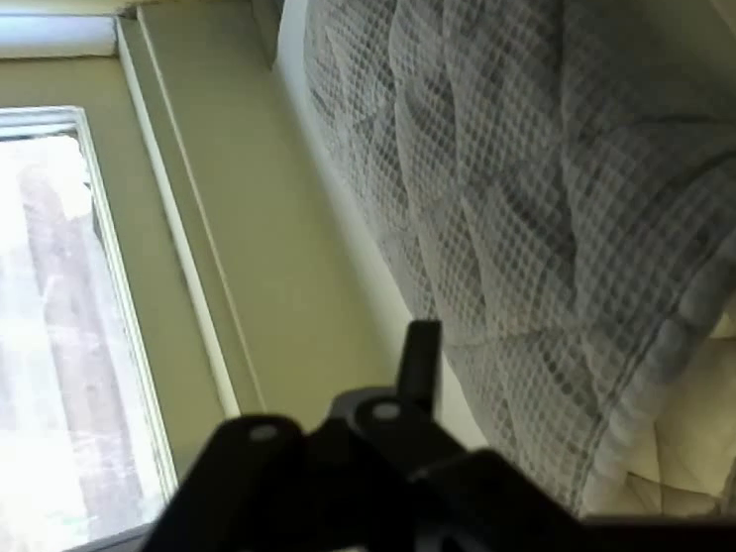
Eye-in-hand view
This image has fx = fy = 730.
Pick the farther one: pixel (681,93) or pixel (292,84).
Pixel (292,84).

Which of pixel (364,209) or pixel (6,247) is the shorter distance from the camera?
Pixel (364,209).

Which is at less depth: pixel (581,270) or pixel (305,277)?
Pixel (581,270).

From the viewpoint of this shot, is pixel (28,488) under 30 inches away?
Yes.

